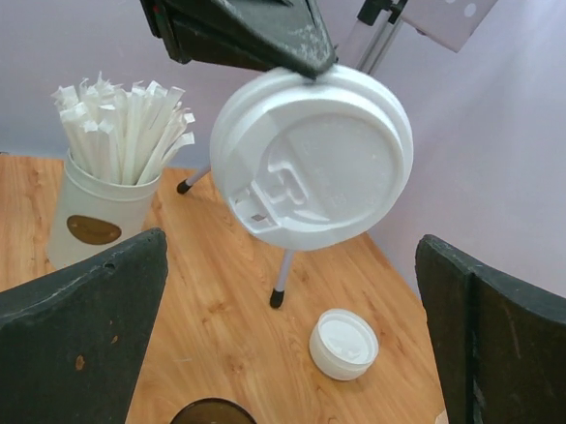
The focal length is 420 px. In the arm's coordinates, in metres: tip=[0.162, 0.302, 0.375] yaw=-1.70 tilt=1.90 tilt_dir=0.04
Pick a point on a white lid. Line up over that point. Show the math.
White lid: at (312, 148)
Spot straight below the gripper: below the picture
Gap right in the picture ~ -0.002 m
Gap up in the picture ~ 0.032 m
Picture right, in the arm's axes = (cos(yaw), sin(yaw)) = (cos(-1.70), sin(-1.70)) = (-0.129, -0.992)
Picture up, in the arm's axes = (-sin(yaw), cos(yaw)) = (0.992, -0.129)
Move = gap right * picture right + gap up * picture up = -0.002 * (-0.129, -0.992) + 0.032 * (0.992, -0.129) = (0.032, -0.002) m
New position = tip + move = (0.162, 0.302) + (0.032, -0.002) = (0.194, 0.300) m
Length of the move = sqrt(0.032**2 + (-0.002)**2) = 0.032 m
Lined up to begin with (within 0.02 m)? 0.032 >= 0.02, so no
